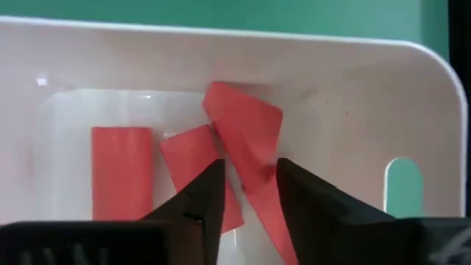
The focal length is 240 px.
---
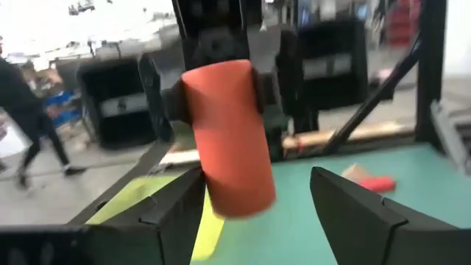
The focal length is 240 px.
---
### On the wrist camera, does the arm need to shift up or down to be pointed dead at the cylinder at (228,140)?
up

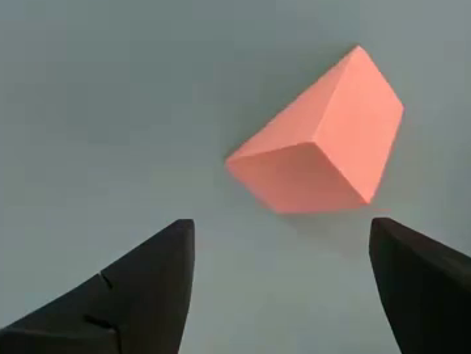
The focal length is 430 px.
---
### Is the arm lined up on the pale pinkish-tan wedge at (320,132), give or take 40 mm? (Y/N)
Y

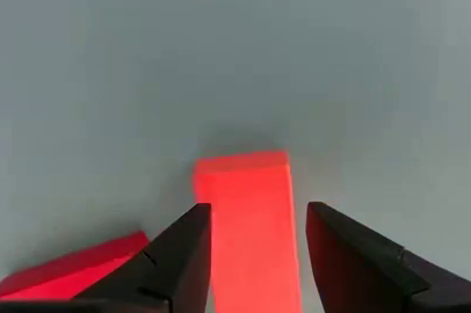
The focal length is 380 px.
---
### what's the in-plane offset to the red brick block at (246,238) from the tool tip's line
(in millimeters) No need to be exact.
left 6, then down 11

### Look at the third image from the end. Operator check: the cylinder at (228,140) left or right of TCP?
left

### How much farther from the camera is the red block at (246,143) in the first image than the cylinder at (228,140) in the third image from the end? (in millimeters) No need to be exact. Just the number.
29

